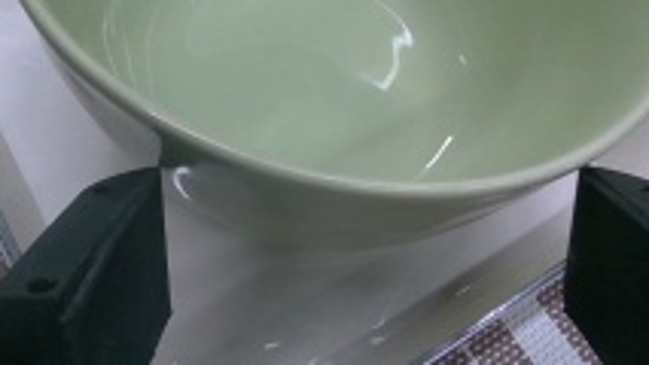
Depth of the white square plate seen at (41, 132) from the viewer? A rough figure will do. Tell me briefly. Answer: Around 15 cm.
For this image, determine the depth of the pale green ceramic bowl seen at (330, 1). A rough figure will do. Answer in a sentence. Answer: I'd estimate 17 cm.
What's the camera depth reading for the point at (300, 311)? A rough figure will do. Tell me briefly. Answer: About 15 cm.
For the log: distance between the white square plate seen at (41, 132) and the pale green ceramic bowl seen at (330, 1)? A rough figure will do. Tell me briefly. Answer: 8 cm
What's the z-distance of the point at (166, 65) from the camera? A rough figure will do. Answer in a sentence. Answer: Its depth is about 16 cm.
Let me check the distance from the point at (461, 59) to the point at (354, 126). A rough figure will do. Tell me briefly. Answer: Around 3 cm, point to point.
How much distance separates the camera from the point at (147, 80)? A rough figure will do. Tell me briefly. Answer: Roughly 15 cm.
